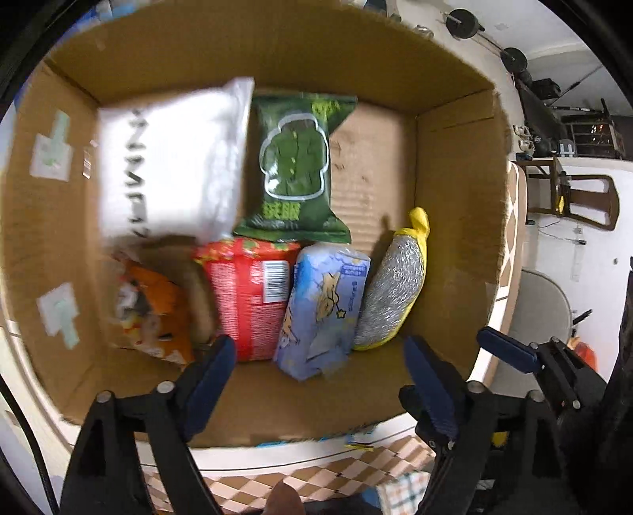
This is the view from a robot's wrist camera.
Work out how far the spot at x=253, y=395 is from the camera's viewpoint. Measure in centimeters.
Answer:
15.1 centimeters.
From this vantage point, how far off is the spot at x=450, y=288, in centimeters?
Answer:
18.7 centimeters.
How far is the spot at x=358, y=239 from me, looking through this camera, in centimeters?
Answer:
21.6 centimeters.
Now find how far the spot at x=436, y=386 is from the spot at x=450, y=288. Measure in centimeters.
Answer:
13.5 centimeters.
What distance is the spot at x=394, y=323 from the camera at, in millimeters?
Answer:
207 millimeters.
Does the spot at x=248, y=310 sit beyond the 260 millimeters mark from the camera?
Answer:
No.
